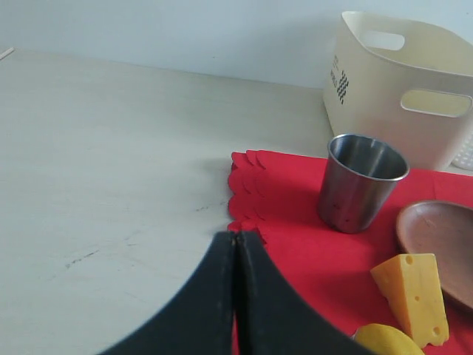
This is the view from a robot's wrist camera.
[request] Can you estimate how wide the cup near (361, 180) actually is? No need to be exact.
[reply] 0.06 metres
